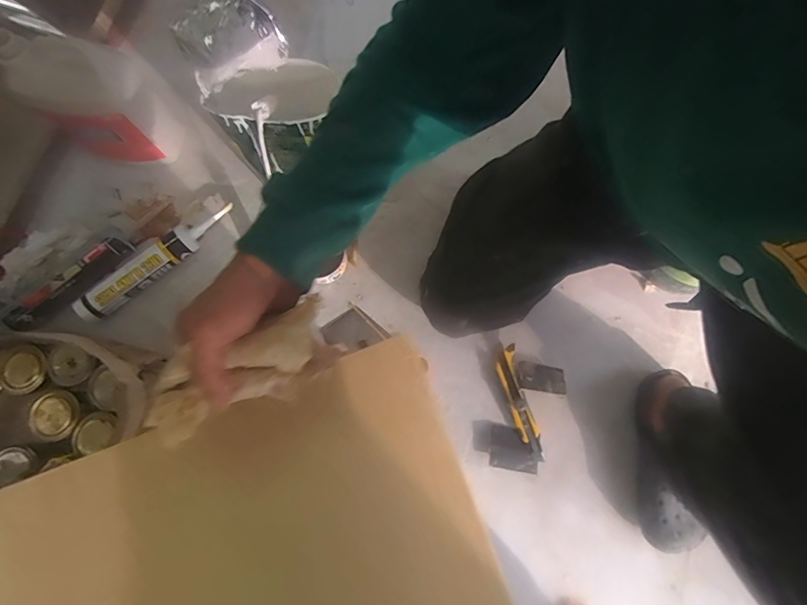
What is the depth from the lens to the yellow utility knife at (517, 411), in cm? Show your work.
Edges: (502, 346), (536, 466)
Real size parallel to the image plane ≈ 19.8 cm
Size in pixels = √((536 − 502)² + (466 − 346)²) = 125 px
Focal length ≈ 460 px
Depth = focal length × real size ÷ size in pixels = 460 × 19.8 ÷ 125 = 72.9 cm
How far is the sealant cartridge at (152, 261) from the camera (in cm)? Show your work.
Edges: (78, 316), (231, 203)
Real size parallel to the image plane ≈ 32.6 cm
Size in pixels = √((231 − 78)² + (316 − 203)²) = 190 px
Depth = focal length × real size ÷ size in pixels = 460 × 32.6 ÷ 190 = 78.9 cm
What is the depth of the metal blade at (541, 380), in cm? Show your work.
Edges: (516, 372), (565, 381)
Real size parallel to the image plane ≈ 8.0 cm
Size in pixels = √((565 − 516)² + (381 − 372)²) = 50 px
Depth = focal length × real size ÷ size in pixels = 460 × 8.0 ÷ 50 = 73.6 cm
